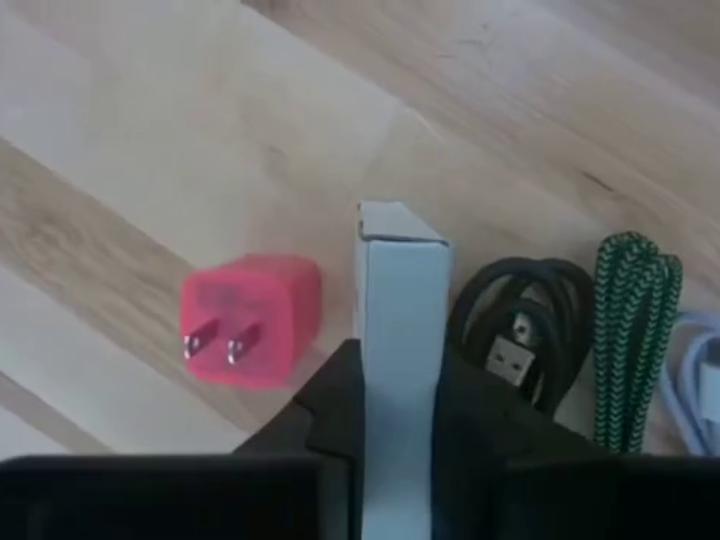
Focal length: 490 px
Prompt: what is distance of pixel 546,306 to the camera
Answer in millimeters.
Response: About 152 mm

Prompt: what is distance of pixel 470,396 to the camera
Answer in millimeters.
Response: About 77 mm

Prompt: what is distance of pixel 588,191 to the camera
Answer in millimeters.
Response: About 153 mm

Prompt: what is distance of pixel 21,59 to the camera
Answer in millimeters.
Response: About 176 mm

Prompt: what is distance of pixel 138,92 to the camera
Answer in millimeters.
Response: About 171 mm

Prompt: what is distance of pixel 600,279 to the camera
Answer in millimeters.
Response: About 143 mm

